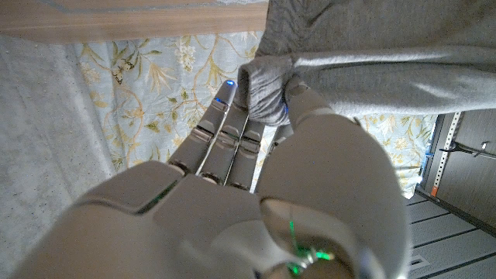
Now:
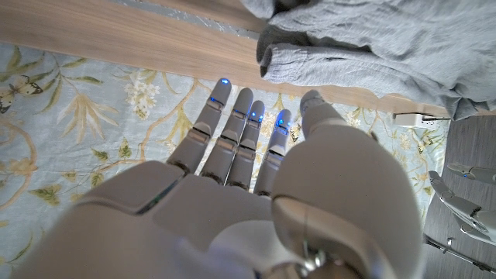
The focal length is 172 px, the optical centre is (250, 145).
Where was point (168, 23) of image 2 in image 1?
[199, 9]
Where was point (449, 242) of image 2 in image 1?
[483, 146]
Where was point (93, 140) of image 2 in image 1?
[166, 91]
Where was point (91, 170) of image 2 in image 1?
[170, 110]
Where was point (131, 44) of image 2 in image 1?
[178, 23]
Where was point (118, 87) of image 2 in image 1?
[171, 53]
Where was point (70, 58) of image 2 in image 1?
[141, 40]
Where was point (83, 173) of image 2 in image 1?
[166, 113]
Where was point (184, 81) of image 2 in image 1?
[209, 38]
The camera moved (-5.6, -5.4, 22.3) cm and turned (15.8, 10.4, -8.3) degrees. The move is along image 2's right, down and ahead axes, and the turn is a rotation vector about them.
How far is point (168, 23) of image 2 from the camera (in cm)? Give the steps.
In image 1: (199, 9)
Lens distortion: small, but non-square pixels can throw off triangulation
Estimated depth ≈ 21.3 cm
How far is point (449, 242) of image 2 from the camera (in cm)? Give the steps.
In image 1: (483, 146)
Lens distortion: small, but non-square pixels can throw off triangulation
Estimated depth ≈ 146.3 cm
